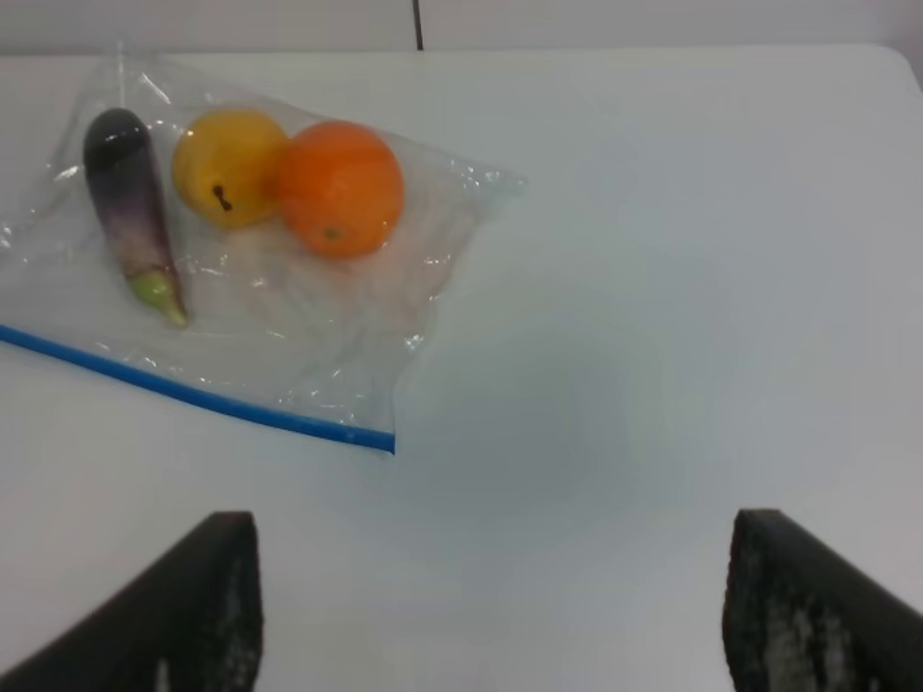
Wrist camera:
(1) I need to line up with the blue strip. How far sideways?
A: right by 3.6 inches
B: left by 3.6 inches
Solution: B
(2) What's the depth of the blue strip in this frame?
A: 18.1 inches
B: 2.6 inches
C: 5.0 inches
D: 9.5 inches
Solution: A
(3) How far ahead of the fingertips is the bag @ (264, 296), measured along the gripper's pointing direction?
A: 48.9 inches
B: 27.6 inches
C: 15.6 inches
Solution: C
(4) What's the left-right separation from the fingertips to the bag @ (264, 296)?
A: right by 4.3 inches
B: left by 4.3 inches
Solution: B
(5) How far is it, along the gripper's heading, from the fingertips to the orange fruit?
A: 32.0 inches
B: 15.4 inches
Solution: B
